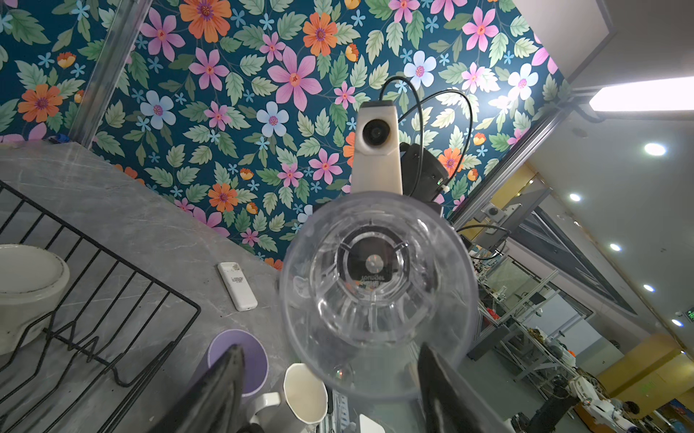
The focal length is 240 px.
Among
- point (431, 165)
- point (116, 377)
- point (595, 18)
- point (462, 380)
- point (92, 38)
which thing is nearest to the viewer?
point (462, 380)

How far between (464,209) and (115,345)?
34.98 inches

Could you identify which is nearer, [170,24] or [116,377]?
[116,377]

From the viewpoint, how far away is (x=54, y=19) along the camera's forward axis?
1.475 ft

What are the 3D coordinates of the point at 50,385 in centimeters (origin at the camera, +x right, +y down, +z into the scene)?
(-33.6, 18.4, 28.5)

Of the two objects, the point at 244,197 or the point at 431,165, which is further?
the point at 244,197

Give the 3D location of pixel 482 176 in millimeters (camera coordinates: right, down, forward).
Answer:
(478, -129, 775)

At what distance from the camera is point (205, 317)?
48.7 centimetres

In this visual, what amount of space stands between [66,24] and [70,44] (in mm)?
39

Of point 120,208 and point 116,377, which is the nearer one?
point 116,377

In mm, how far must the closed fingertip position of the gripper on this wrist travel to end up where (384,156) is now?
161

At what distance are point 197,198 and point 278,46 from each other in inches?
18.26

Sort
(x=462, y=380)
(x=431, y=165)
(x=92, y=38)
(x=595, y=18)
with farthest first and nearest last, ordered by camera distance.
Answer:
1. (x=595, y=18)
2. (x=92, y=38)
3. (x=431, y=165)
4. (x=462, y=380)

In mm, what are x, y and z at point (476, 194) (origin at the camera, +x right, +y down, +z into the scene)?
(464, -75, 778)

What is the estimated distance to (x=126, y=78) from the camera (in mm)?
613

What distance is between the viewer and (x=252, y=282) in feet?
2.14

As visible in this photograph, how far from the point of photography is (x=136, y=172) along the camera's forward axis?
0.70 meters

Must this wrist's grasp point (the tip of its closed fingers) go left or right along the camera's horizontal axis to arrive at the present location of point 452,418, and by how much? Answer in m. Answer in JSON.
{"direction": "right", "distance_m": 0.034}

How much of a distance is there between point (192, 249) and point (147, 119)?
0.36m

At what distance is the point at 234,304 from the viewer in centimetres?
55.6

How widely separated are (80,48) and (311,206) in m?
0.62

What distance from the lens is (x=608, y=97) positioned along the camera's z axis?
58.1 centimetres

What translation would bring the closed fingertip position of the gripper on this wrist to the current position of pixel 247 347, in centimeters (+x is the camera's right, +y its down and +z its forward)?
(-12.6, 12.8, 26.7)

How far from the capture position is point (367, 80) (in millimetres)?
656

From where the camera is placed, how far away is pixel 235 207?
0.76 meters

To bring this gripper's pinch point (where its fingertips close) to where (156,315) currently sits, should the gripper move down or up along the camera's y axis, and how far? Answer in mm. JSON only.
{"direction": "down", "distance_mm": 109}

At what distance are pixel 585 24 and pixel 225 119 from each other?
43.38 inches
